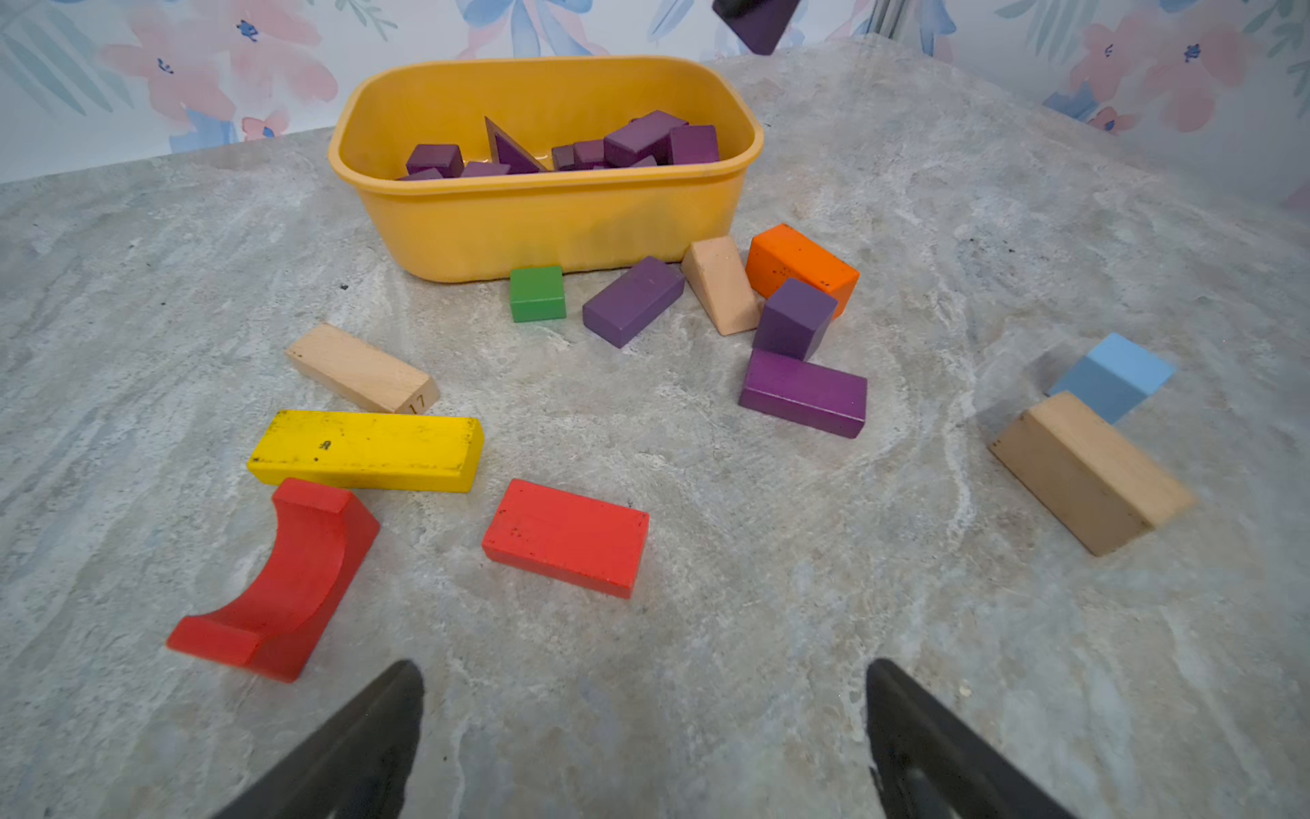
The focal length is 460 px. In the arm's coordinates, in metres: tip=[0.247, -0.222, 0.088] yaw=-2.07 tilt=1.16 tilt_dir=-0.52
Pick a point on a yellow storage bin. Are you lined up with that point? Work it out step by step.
Yellow storage bin: at (584, 220)
Going straight down, the gripper lands at: (639, 731)
Offset right in the picture ≈ -0.033 m
Offset up in the picture ≈ 0.222 m
Picture right, in the arm's axes = (cos(yaw), sin(yaw)) = (cos(-2.07), sin(-2.07)) = (-0.479, -0.878)
Picture up, in the arm's axes = (-sin(yaw), cos(yaw)) = (0.878, -0.479)
Move = offset right × picture right + offset up × picture up = -0.033 × (-0.479, -0.878) + 0.222 × (0.878, -0.479) = (0.211, -0.077) m
Target = tip + move = (0.247, -0.222) + (0.211, -0.077) = (0.458, -0.299) m
Distance to move = √(0.211² + (-0.077)²) = 0.225 m
Lined up (within 0.02 m)? 0.225 ≥ 0.02, so no
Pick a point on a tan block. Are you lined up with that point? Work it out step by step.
Tan block: at (1102, 487)
Going straight down, the gripper lands at: (639, 731)
Offset right in the picture ≈ 0.188 m
Offset up in the picture ≈ 0.075 m
Picture right, in the arm's axes = (cos(yaw), sin(yaw)) = (cos(-2.07), sin(-2.07)) = (-0.479, -0.878)
Picture up, in the arm's axes = (-sin(yaw), cos(yaw)) = (0.878, -0.479)
Move = offset right × picture right + offset up × picture up = 0.188 × (-0.479, -0.878) + 0.075 × (0.878, -0.479) = (-0.024, -0.201) m
Target = tip + move = (0.247, -0.222) + (-0.024, -0.201) = (0.223, -0.423) m
Distance to move = √((-0.024)² + (-0.201)²) = 0.202 m
Lined up (within 0.02 m)? 0.202 ≥ 0.02, so no
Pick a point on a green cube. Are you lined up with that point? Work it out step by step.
Green cube: at (534, 282)
Going straight down, the gripper lands at: (639, 731)
Offset right in the picture ≈ -0.062 m
Offset up in the picture ≈ 0.203 m
Picture right, in the arm's axes = (cos(yaw), sin(yaw)) = (cos(-2.07), sin(-2.07)) = (-0.479, -0.878)
Picture up, in the arm's axes = (-sin(yaw), cos(yaw)) = (0.878, -0.479)
Move = offset right × picture right + offset up × picture up = -0.062 × (-0.479, -0.878) + 0.203 × (0.878, -0.479) = (0.208, -0.043) m
Target = tip + move = (0.247, -0.222) + (0.208, -0.043) = (0.455, -0.265) m
Distance to move = √(0.208² + (-0.043)²) = 0.212 m
Lined up (within 0.02 m)? 0.212 ≥ 0.02, so no
